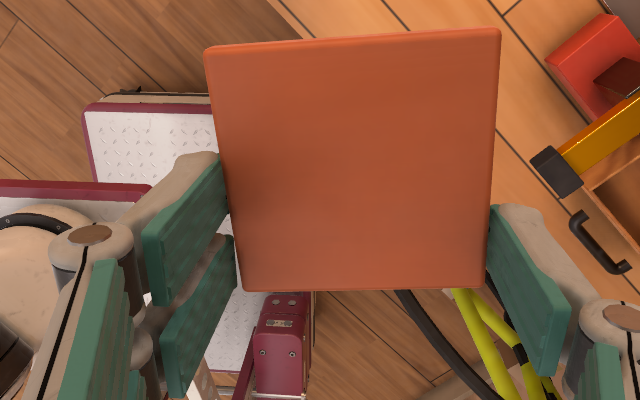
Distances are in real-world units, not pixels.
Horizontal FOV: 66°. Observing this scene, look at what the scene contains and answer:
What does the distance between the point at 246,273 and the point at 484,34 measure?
9.1cm

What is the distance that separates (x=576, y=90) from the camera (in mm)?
515

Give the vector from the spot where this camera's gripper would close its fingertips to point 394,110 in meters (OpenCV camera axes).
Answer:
(0.009, -0.036, -0.010)

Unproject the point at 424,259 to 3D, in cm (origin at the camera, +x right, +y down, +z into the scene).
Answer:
(3.0, 1.7, 13.9)

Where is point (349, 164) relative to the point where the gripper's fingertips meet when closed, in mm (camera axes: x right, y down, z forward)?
(-2, -23, -3)

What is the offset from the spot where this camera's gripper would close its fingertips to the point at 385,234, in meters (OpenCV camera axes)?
(0.009, -0.004, 0.005)

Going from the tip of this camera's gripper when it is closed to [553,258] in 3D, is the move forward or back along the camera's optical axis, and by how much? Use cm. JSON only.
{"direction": "back", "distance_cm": 2.2}

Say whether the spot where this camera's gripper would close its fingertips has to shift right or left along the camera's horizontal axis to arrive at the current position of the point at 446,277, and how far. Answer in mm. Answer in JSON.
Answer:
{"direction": "right", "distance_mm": 27}

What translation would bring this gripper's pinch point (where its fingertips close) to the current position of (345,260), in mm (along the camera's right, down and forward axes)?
(-2, 3, 9)

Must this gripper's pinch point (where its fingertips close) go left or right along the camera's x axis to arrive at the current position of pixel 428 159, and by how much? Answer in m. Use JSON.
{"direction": "right", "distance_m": 0.018}

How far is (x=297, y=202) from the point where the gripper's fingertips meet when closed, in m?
0.021

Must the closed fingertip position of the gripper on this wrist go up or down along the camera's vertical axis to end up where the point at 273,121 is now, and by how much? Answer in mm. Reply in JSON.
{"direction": "up", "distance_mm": 34}

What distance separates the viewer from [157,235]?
96 millimetres

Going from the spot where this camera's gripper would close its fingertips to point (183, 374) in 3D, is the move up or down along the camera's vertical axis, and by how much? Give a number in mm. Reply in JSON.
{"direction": "down", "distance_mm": 26}

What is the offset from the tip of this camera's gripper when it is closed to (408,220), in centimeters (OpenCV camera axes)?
(1.5, -0.8, 0.3)

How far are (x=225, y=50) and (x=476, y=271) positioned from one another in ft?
0.296

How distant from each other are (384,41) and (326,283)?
7.0 centimetres

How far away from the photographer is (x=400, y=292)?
33.18 inches

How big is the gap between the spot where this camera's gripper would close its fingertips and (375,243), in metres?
0.009

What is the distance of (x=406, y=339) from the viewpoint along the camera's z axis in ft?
5.346
